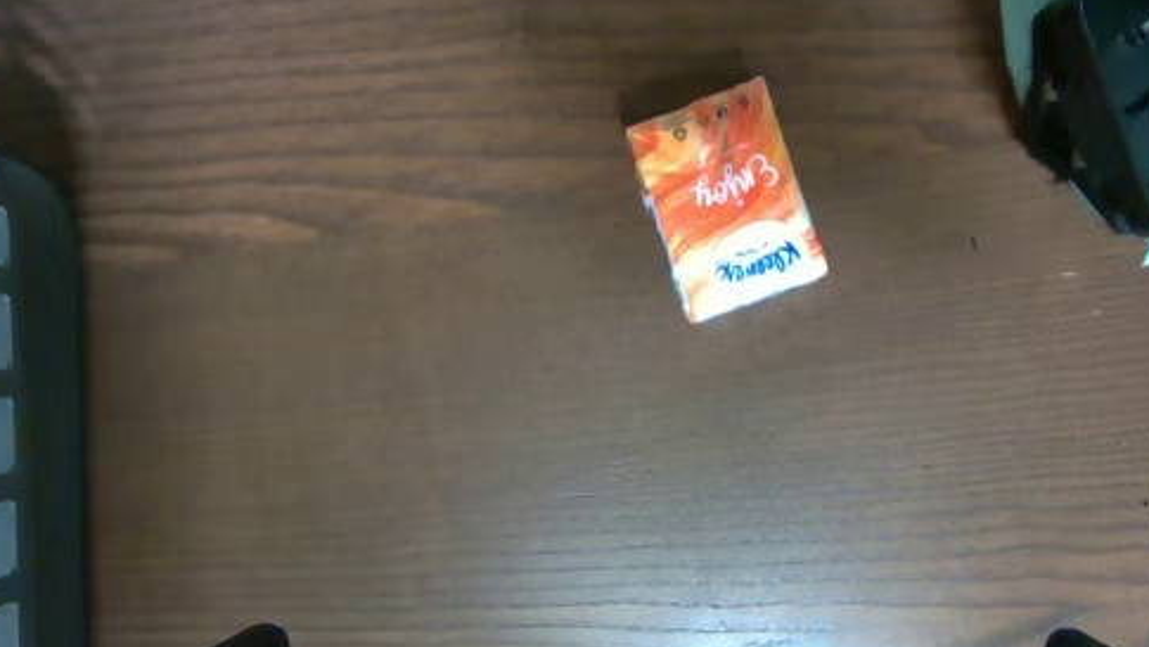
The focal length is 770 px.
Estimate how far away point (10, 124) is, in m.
0.319
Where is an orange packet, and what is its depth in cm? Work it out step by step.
Position in the image: (723, 195)
Opposite edges: (691, 104), (761, 298)
Apparent size = √((761 − 691)² + (298 − 104)²) = 206 px
Actual size ≈ 7.3 cm
Distance from the camera = focal length × actual size ÷ apparent size = 770 × 7.3 ÷ 206 = 27.3 cm
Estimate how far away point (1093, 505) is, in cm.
29.6
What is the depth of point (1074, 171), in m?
0.274
